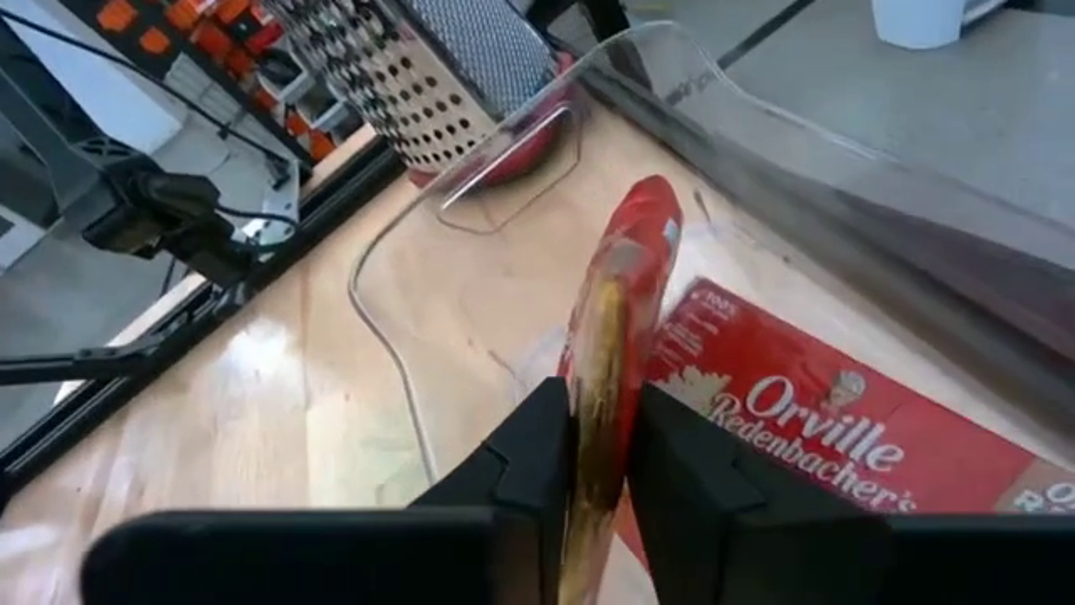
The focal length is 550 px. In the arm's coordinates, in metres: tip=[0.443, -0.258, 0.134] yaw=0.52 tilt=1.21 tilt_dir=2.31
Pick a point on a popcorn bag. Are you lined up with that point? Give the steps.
Popcorn bag: pixel (608, 320)
Going straight down, the gripper lands at: (748, 578)
Gap right in the picture: about 0.013 m, after correcting for the viewing angle (in raw pixels, the point is left of the landing spot)
Gap up in the picture: about -0.003 m
Picture right, in the arm's axes = (cos(yaw), sin(yaw)) = (cos(0.52), sin(0.52)) = (0.868, 0.497)
Picture up, in the arm's axes = (-sin(yaw), cos(yaw)) = (-0.497, 0.868)
Move = gap right * picture right + gap up * picture up = 0.013 * (0.868, 0.497) + (-0.003) * (-0.497, 0.868) = (0.013, 0.004) m
Target = tip + move = (0.443, -0.258) + (0.013, 0.004) = (0.456, -0.254) m
Length of the move = sqrt(0.013^2 + 0.004^2) = 0.014 m
Lined up (within 0.02 m)? 0.014 < 0.02, so yes
